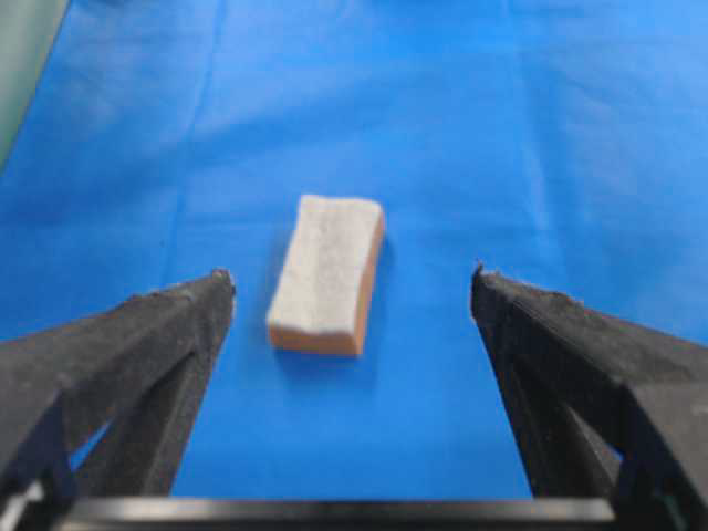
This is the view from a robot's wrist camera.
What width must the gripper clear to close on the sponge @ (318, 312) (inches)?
approximately 2.3 inches
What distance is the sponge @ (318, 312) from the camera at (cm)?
approximately 42.2 centimetres
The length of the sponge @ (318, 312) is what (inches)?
approximately 4.2 inches
